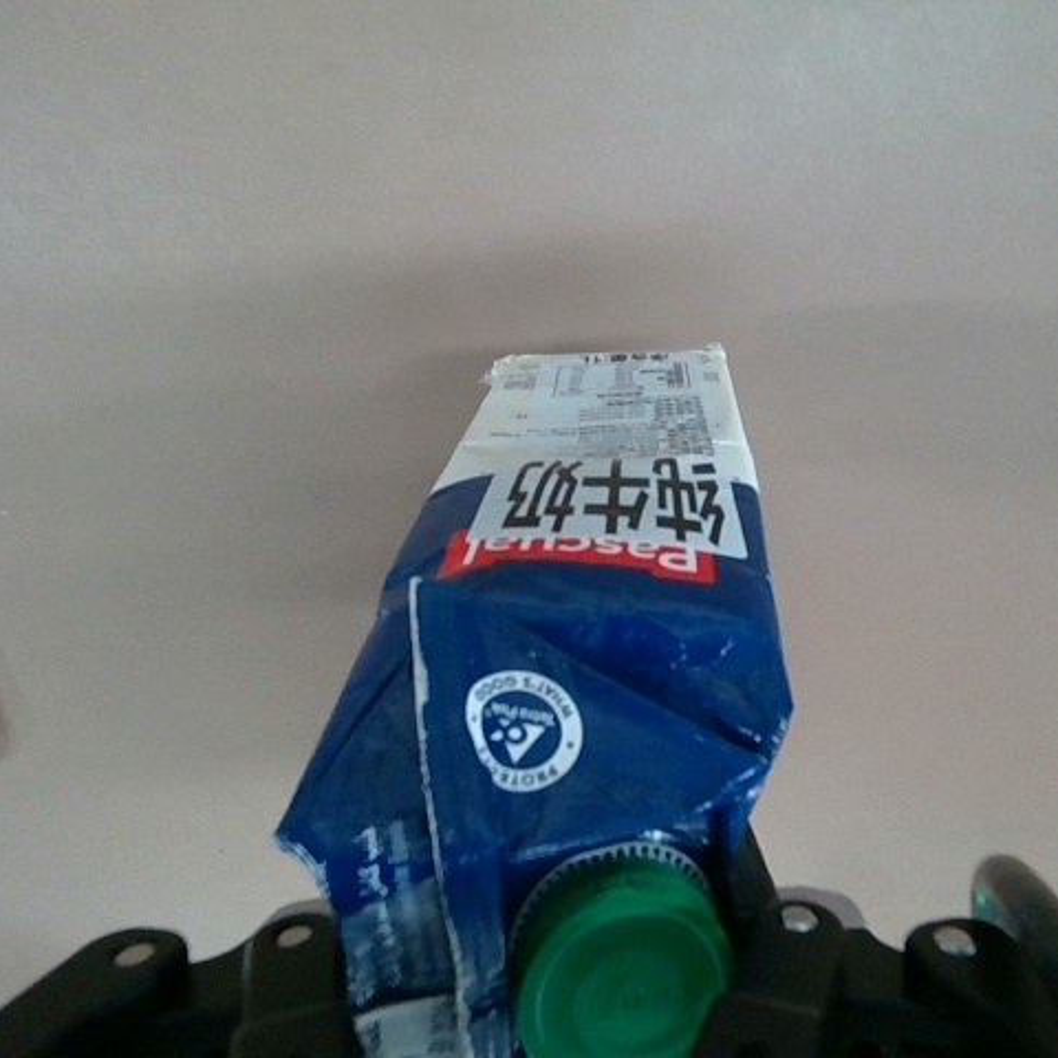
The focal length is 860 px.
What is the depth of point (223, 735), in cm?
50.7
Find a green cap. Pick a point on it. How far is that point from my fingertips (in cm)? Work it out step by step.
Where the fingertips would meet: at (581, 843), depth ≈ 16.4 cm
Green cap: at (620, 968), depth ≈ 10.9 cm
Ahead = object depth - fingertip depth = 10.9 - 16.4 = -5.5 cm
Right of the fingertips ≈ 0.9 cm
Down from the fingertips ≈ -0.4 cm
Distance = √(ahead² + right² + down²) = √((-5.5)² + 0.9² + (-0.4)²) = 5.6 cm
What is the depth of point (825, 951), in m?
0.11
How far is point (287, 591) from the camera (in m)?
0.47
